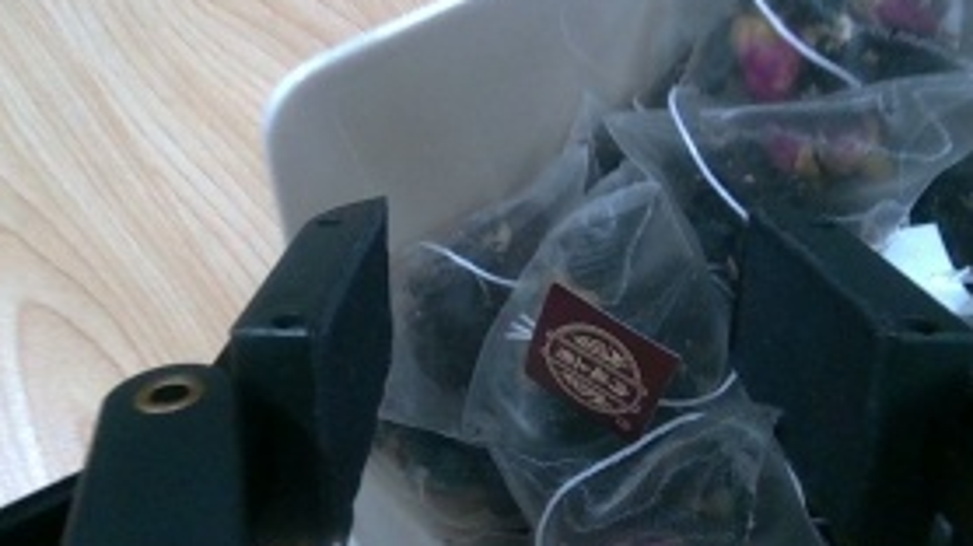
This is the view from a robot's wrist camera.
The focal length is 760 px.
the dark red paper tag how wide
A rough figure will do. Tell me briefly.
Close to 0.02 metres.
